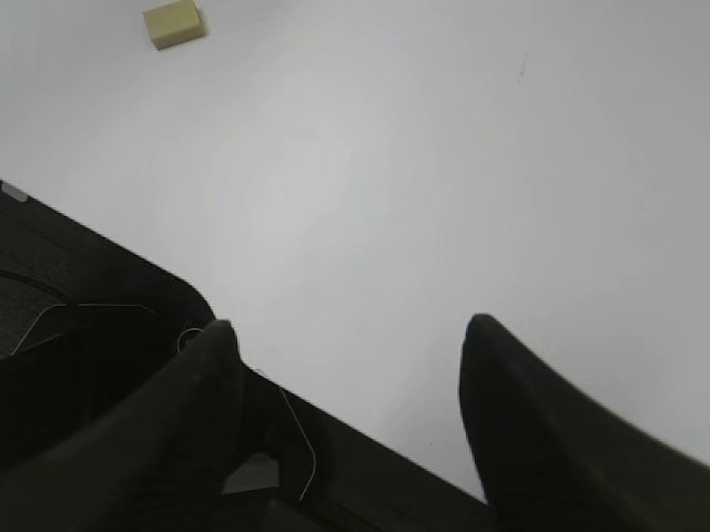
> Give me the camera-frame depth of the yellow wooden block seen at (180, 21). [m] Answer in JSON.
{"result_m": 0.331}
